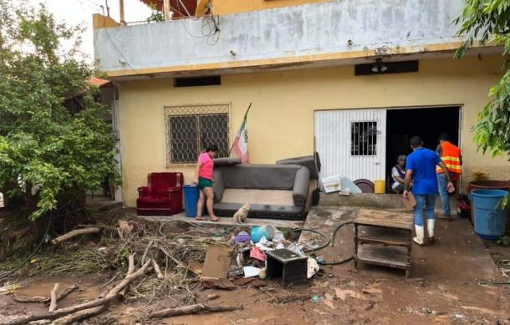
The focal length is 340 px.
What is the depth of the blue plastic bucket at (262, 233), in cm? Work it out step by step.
Edge pixels: (250, 235), (274, 232)
Physical size ≈ 40.9 cm
Size in the image = √((274 − 250)² + (235 − 232)²) = 24 px
Distance = focal length × physical size ÷ size in the image = 340 × 40.9 ÷ 24 = 579.4 cm
